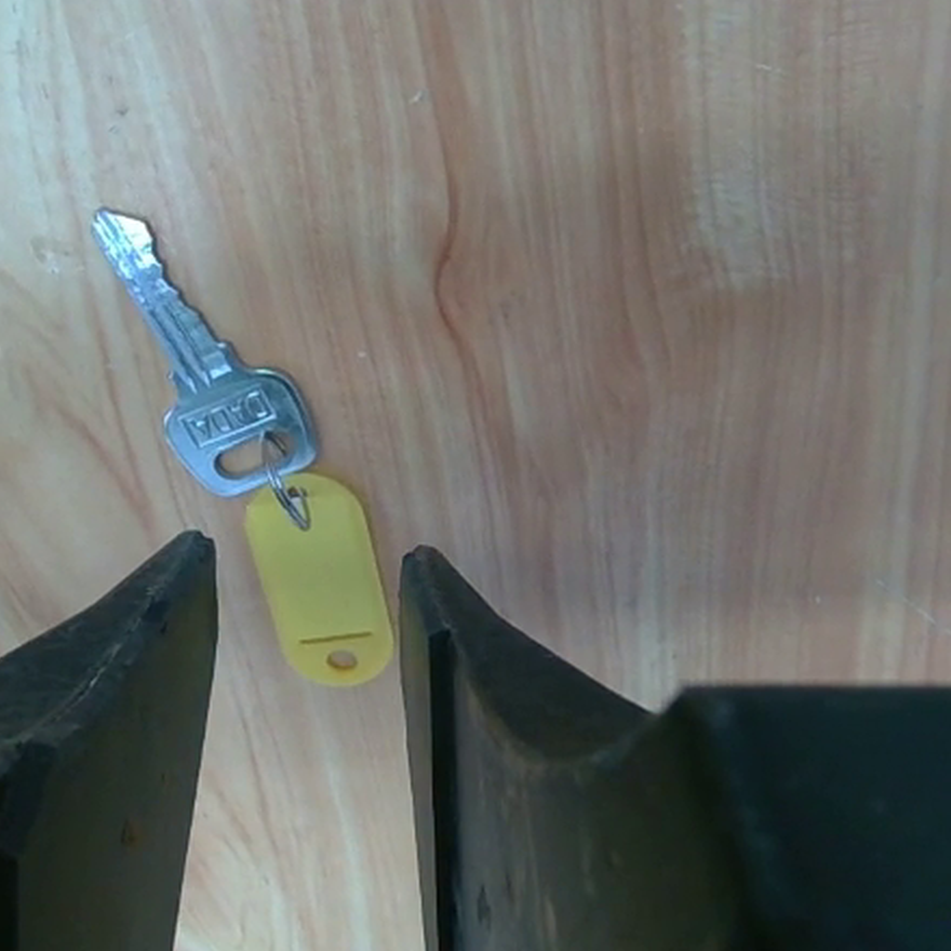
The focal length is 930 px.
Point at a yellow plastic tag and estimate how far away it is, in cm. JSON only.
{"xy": [314, 563], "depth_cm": 17.4}
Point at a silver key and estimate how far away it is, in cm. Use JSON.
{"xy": [238, 405], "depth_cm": 15.9}
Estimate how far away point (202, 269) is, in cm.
15.0
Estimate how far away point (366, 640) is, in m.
0.182
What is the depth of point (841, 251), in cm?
14.2
